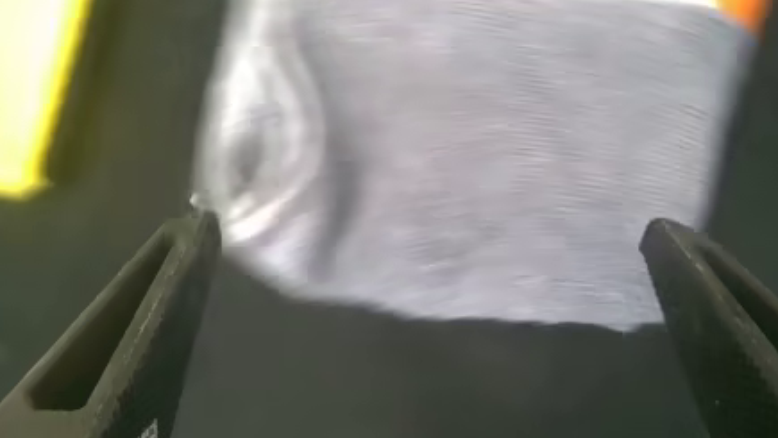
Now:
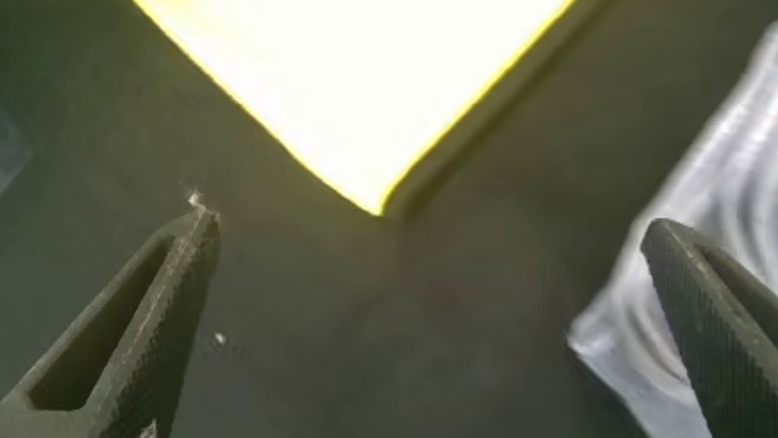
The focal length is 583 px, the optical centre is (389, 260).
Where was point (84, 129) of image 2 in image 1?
out of view
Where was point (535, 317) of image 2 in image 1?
hidden
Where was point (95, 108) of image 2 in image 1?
out of view
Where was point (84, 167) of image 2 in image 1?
out of view
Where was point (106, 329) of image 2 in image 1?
on the gripper
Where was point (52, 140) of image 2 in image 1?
out of view
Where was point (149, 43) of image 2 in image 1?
out of view
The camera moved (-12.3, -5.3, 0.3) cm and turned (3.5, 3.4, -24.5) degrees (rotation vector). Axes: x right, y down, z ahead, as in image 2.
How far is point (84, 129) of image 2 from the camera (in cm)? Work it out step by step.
Match in image 1: out of view, so can't triangulate
Depth by eye: about 23.0 cm
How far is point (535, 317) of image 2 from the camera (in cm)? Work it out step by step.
Match in image 1: hidden, so can't triangulate
Depth by eye: about 23.0 cm
